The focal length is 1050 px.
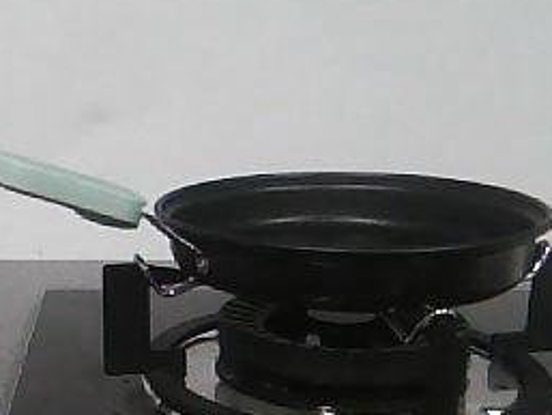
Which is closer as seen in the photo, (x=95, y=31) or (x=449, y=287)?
(x=449, y=287)

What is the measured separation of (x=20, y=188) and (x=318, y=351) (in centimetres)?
14.3

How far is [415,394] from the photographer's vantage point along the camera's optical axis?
1.416 feet

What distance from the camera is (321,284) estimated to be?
38.4 cm

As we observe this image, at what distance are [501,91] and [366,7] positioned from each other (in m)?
0.109

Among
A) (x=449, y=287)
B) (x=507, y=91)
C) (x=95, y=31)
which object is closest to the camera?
(x=449, y=287)

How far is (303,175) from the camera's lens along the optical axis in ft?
1.781

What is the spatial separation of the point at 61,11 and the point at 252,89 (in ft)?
0.453

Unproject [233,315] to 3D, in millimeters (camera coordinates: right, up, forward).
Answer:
(-19, -48, 471)

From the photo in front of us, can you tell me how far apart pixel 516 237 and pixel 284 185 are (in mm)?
154

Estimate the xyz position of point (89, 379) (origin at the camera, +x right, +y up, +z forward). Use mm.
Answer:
(-88, -81, 489)

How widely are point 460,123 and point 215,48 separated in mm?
175

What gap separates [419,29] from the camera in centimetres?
73.3

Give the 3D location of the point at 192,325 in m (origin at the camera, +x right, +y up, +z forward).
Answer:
(-0.041, -0.059, 0.521)

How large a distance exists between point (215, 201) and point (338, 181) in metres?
0.065

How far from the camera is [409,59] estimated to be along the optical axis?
2.414 feet

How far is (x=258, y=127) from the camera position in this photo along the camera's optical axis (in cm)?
73.2

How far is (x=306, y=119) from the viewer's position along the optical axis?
73.5 centimetres

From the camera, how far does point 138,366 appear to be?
458 mm

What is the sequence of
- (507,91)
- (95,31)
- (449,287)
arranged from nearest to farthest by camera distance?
(449,287)
(95,31)
(507,91)

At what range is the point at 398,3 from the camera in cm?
72.7

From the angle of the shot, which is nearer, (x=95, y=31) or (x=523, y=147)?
(x=95, y=31)
